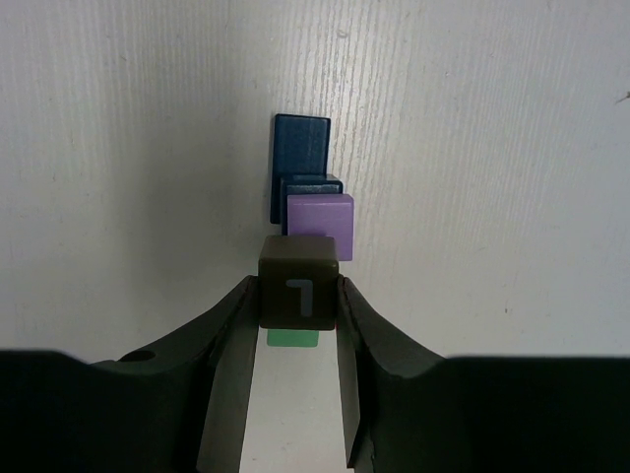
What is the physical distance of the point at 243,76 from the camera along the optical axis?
20.6 cm

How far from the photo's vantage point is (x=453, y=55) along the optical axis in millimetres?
214

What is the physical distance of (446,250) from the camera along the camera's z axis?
9.81 inches

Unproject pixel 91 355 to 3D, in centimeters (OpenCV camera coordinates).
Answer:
(-14.4, 7.2, 24.5)

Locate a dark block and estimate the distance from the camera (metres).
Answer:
(297, 294), 0.143 metres

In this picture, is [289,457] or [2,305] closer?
[2,305]

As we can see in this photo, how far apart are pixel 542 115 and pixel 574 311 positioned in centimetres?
14.3

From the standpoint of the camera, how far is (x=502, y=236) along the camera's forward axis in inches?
9.86

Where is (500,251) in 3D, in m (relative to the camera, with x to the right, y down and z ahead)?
(0.122, 0.006, 0.254)

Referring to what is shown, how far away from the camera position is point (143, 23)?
19.4cm

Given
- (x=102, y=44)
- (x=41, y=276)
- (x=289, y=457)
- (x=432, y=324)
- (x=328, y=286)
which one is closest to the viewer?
(x=328, y=286)

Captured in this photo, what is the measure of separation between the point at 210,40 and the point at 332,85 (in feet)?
0.223

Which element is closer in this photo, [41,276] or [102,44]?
[102,44]

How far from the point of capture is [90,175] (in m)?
0.213

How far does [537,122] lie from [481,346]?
15.4cm

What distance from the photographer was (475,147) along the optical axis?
0.231 m

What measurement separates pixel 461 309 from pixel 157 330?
0.663 ft

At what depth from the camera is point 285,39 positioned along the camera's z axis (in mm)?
203
